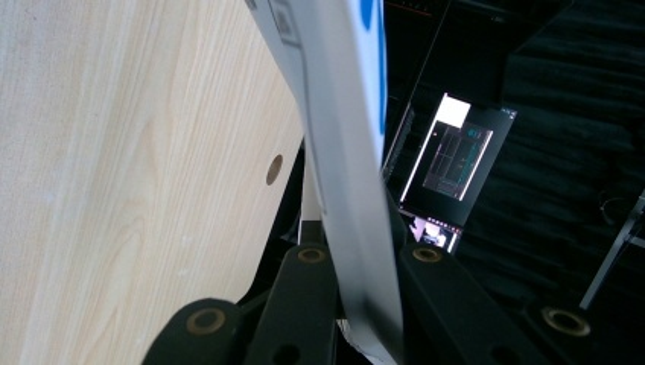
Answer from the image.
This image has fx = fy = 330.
The lit screen seen at (x=454, y=155) — depth? Use inches. Number only.
91.3
How far from the camera would you say the point at (x=49, y=174) is? Use inches. Number only.
6.8
Need the farther of the point at (x=85, y=268) and the point at (x=549, y=120) from the camera.
point at (x=549, y=120)
Is the point at (x=568, y=149) or is the point at (x=270, y=183) the farther one from the camera?
point at (x=568, y=149)
What is the distance between the camera and the point at (x=31, y=43)? Use inches. Number only.
5.6
From the camera, how far is the point at (x=242, y=271)? Use inches. Number only.
21.1
How far is the point at (x=49, y=174) to the point at (x=242, y=271)? Use inches. Number only.
15.4
